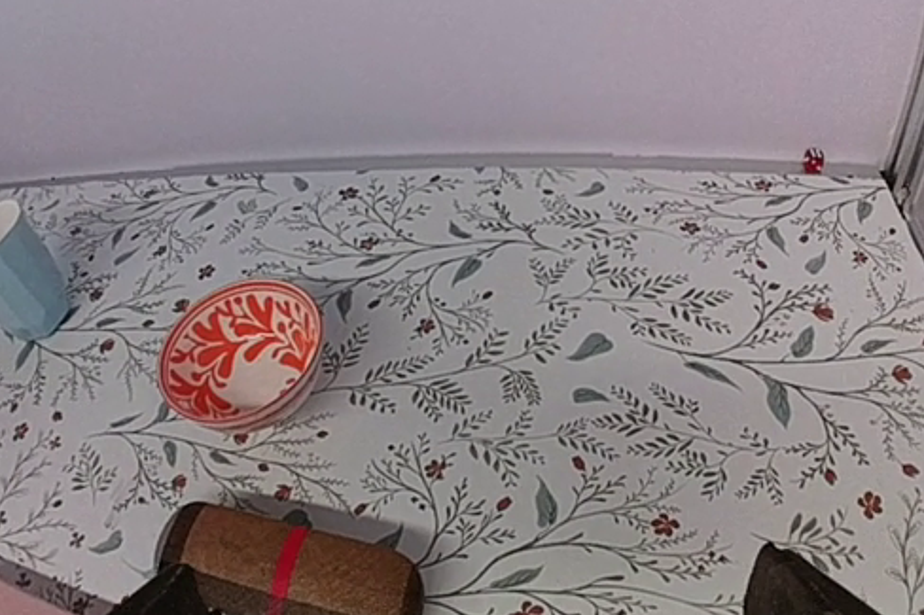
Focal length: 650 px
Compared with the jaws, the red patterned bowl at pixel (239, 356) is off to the left.
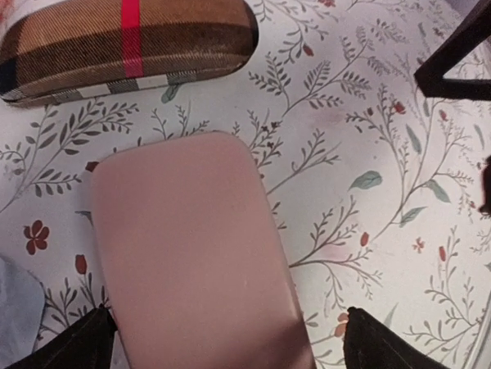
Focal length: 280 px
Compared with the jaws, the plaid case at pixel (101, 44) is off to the left.
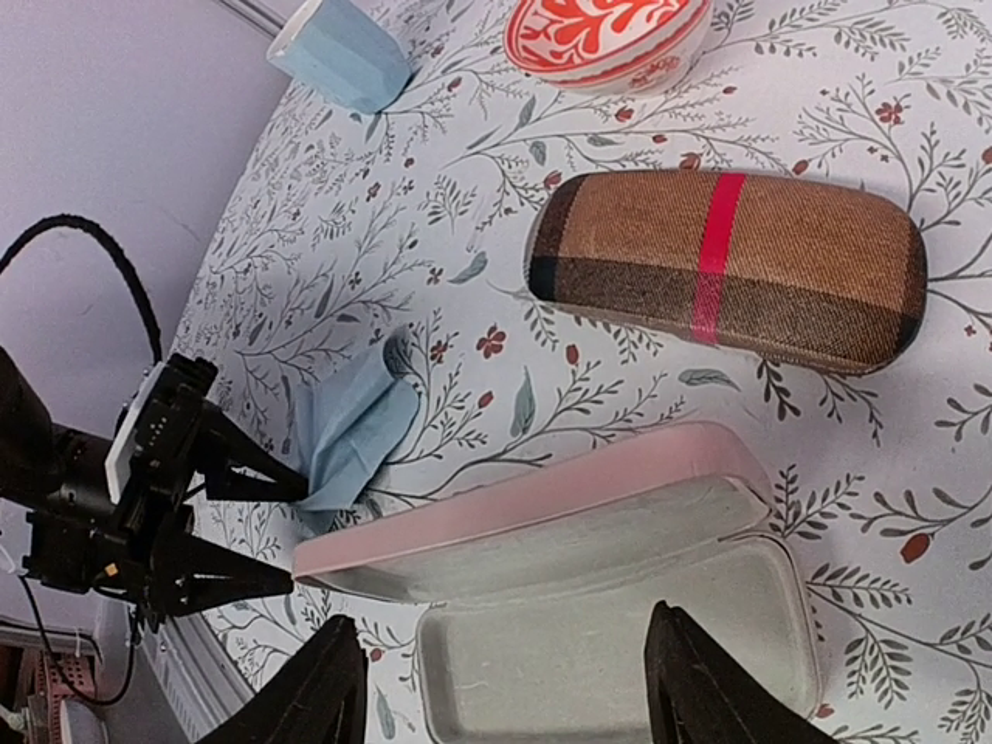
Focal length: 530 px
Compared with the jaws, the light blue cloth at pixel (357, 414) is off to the left.
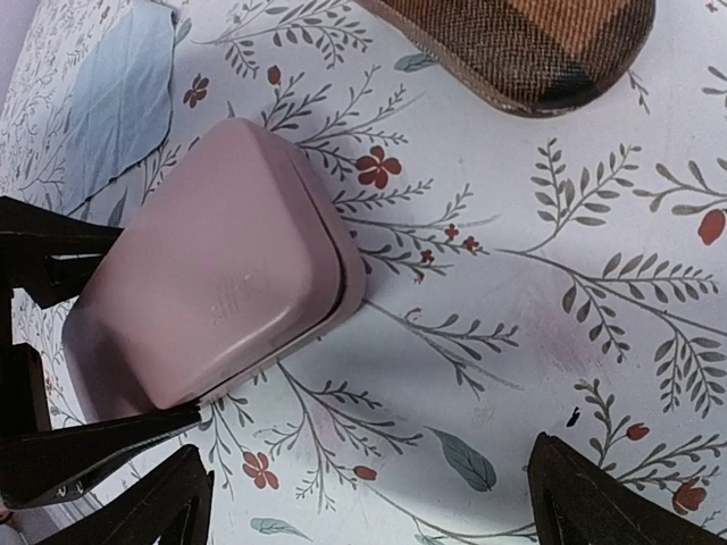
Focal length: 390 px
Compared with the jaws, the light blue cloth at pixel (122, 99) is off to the left.
